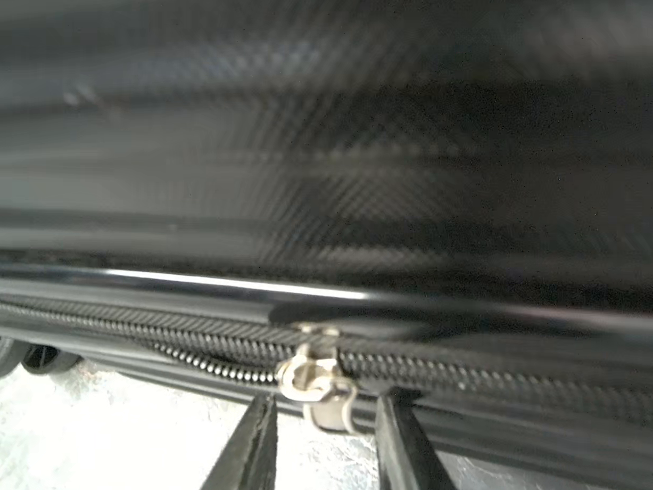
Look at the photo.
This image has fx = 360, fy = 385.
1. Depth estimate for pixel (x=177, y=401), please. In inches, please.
7.8in
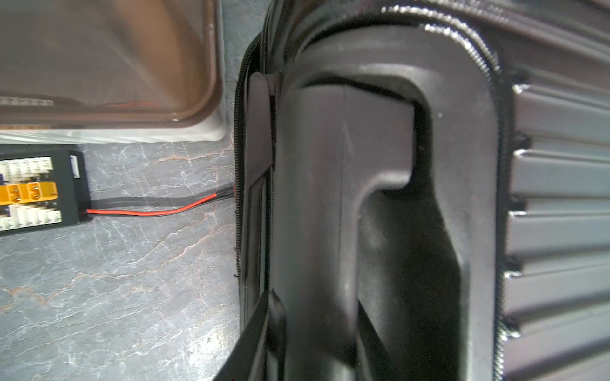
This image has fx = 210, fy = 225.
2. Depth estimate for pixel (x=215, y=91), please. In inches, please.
4.5in
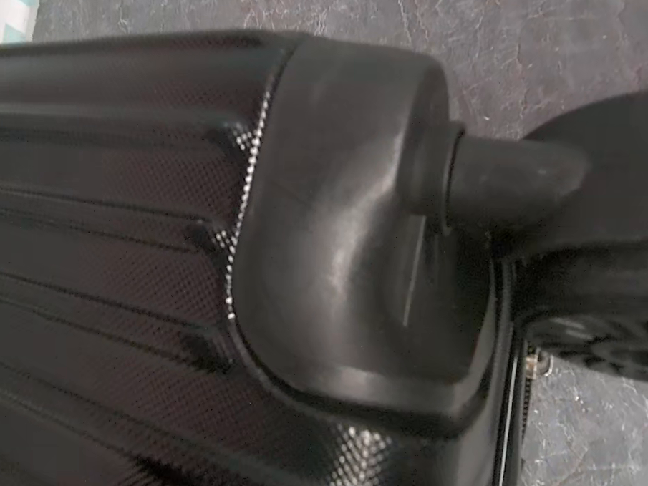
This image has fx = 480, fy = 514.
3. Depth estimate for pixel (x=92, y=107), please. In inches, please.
4.5in
